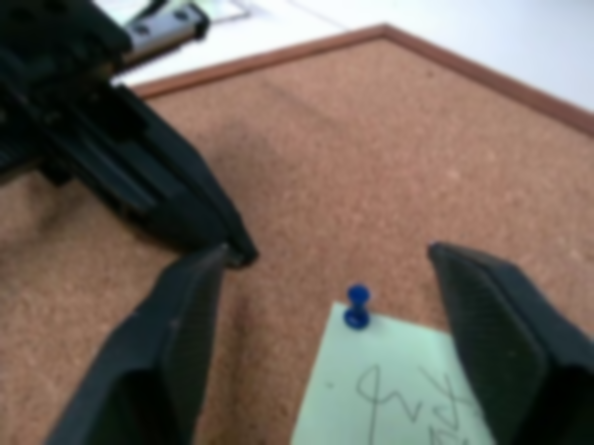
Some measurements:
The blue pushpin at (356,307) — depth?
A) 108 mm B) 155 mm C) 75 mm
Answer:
A
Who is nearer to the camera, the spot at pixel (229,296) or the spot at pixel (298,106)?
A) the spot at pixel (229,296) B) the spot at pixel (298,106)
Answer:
A
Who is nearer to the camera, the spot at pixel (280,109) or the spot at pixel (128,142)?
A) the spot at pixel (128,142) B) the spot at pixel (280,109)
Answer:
A
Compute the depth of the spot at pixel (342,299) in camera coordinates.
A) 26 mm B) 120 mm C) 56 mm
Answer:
B
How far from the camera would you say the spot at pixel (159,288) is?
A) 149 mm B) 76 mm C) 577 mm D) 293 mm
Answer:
B
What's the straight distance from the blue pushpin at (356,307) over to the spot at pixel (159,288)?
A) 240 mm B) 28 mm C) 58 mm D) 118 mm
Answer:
C
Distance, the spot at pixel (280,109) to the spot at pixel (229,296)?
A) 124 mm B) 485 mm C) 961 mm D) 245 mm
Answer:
A
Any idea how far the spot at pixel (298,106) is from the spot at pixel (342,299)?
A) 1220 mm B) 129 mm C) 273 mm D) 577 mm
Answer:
B
